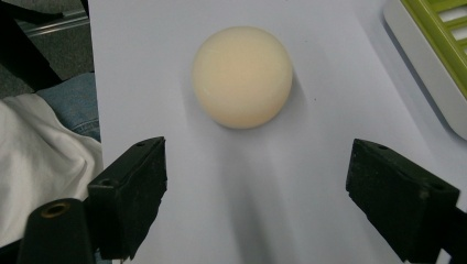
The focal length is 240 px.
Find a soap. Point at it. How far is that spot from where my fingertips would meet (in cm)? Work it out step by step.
Where the fingertips would meet: pixel (252, 145), depth ≈ 11.2 cm
Soap: pixel (241, 75), depth ≈ 14.1 cm
Forward = object depth − fingertip depth = 14.1 − 11.2 = 2.9 cm
Right of the fingertips ≈ -0.4 cm
Down from the fingertips ≈ -4.0 cm
Distance = √(forward² + right² + down²) = √(2.9² + (-0.4)² + (-4.0)²) = 5.0 cm
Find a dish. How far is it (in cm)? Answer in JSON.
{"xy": [435, 59], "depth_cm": 15.1}
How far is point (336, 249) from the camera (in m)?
0.14
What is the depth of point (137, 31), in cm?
20.6
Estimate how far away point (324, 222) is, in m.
0.15
